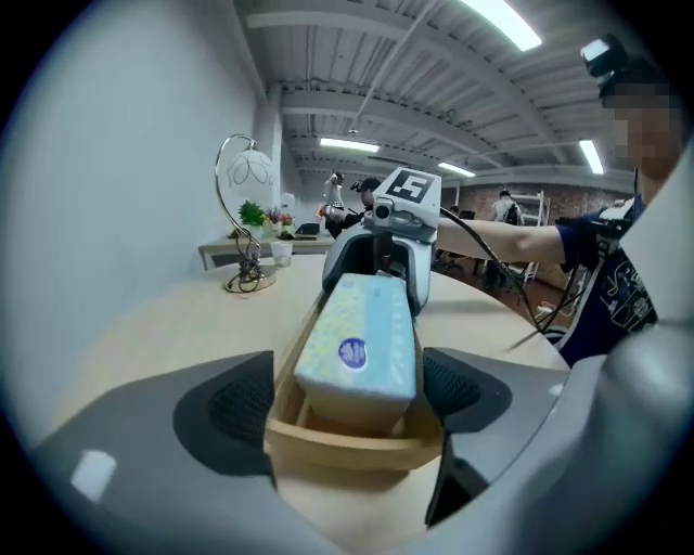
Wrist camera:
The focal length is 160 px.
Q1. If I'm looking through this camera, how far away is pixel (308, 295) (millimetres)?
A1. The estimated depth of pixel (308, 295) from the camera is 373 mm.

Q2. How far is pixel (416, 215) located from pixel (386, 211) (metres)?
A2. Pixel (386, 211) lies at a distance from pixel (416, 215) of about 0.040 m.

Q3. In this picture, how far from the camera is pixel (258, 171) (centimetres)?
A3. Pixel (258, 171) lies at roughly 34.6 cm from the camera.

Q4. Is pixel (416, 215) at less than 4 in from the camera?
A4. No

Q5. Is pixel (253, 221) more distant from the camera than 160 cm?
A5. No

